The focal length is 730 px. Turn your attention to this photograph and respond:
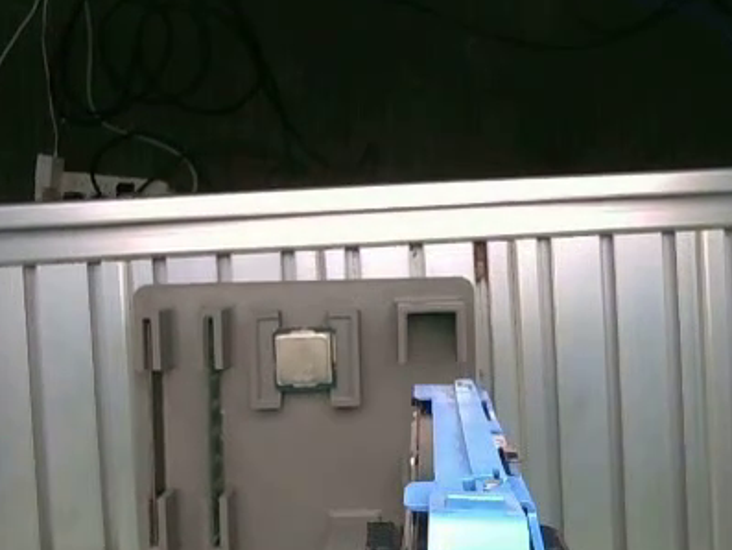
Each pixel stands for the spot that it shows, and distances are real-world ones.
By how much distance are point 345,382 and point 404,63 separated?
949mm

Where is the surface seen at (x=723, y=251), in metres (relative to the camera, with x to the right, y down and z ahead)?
(0.227, -0.015, 0.447)

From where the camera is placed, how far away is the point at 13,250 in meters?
0.462

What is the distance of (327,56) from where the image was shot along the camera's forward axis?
4.210ft

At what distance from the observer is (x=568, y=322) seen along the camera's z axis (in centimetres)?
45.1

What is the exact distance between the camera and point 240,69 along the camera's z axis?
1288 millimetres

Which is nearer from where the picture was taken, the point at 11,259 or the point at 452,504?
the point at 452,504

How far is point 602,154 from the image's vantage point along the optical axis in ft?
4.180

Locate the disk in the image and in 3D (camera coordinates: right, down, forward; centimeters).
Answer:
(472, 508), at (2.0, 4.4, 13.5)

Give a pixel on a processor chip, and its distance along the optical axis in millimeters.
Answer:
(301, 360), 437 millimeters

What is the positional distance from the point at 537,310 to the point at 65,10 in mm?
1165

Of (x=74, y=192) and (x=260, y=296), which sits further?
(x=74, y=192)

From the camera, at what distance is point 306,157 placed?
4.208 feet

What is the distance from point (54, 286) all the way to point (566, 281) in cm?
31.7

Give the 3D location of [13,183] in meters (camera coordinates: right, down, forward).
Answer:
(-0.605, -0.157, 1.303)

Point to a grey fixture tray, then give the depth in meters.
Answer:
(297, 497), 0.449 meters

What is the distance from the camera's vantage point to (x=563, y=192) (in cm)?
44.9

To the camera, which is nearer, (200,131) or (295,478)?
(295,478)

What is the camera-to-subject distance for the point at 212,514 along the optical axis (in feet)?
1.437

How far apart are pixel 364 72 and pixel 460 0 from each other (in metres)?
0.213
